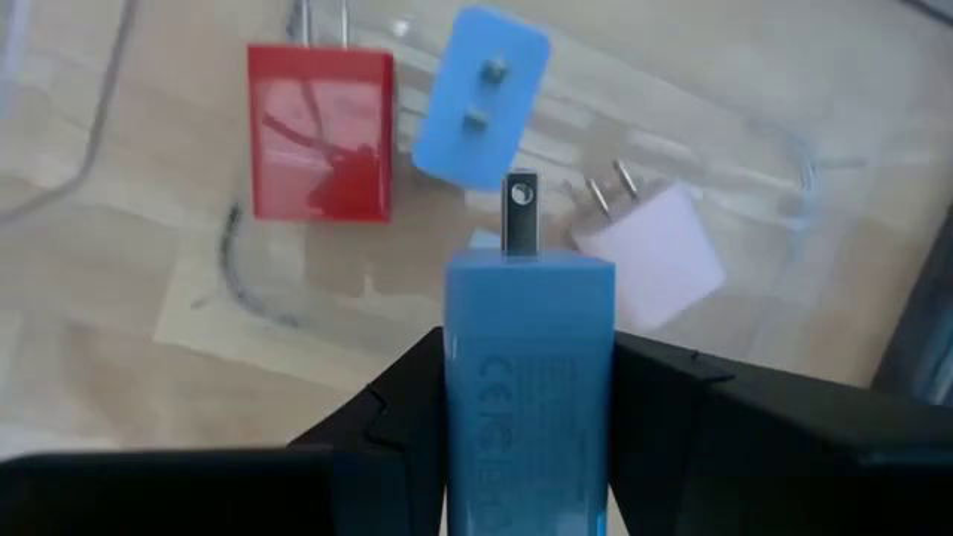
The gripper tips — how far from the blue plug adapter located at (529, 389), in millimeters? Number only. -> 28
